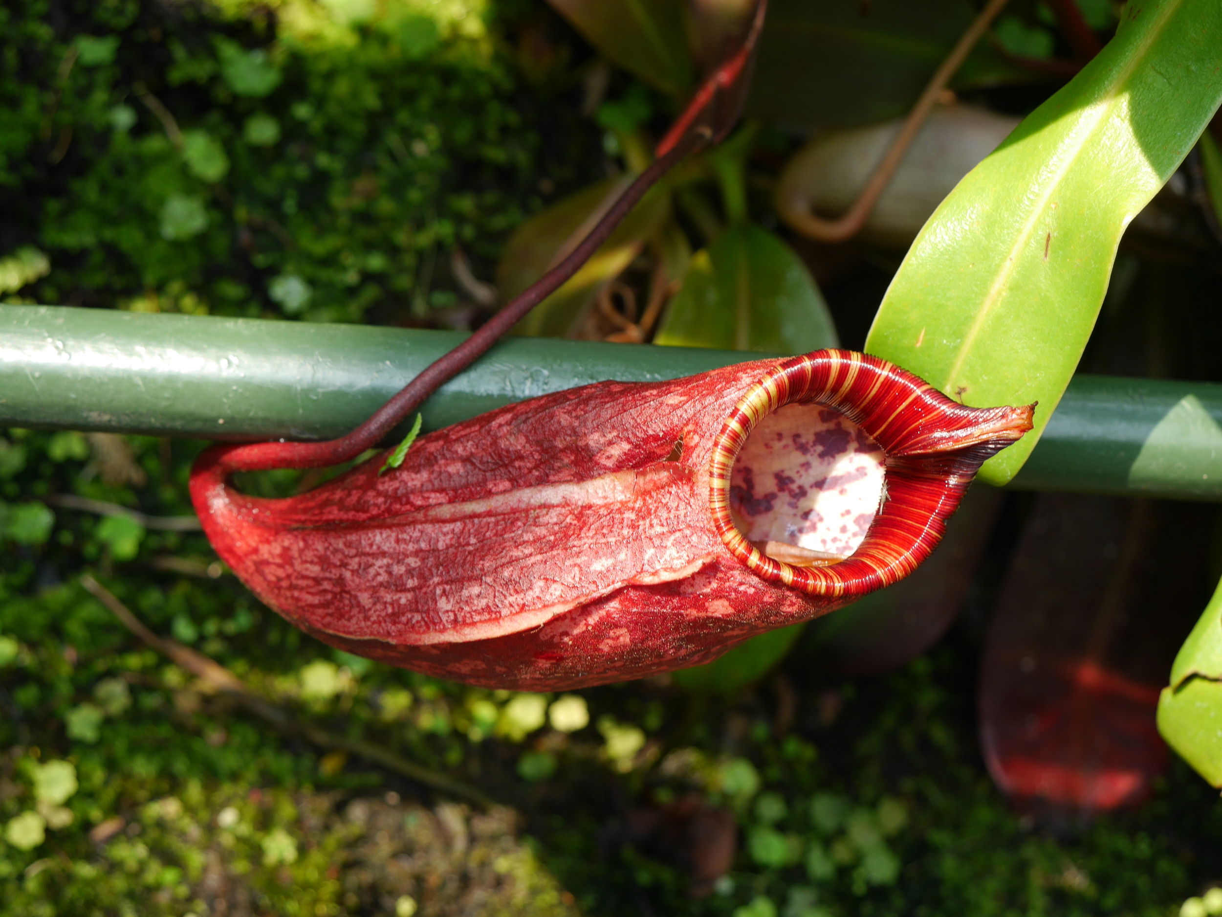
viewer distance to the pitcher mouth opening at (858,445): 5.9in
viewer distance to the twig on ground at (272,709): 9.7in
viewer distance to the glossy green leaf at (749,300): 8.7in
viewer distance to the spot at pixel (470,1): 9.8in
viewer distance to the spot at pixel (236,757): 9.7in
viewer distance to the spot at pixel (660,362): 5.9in
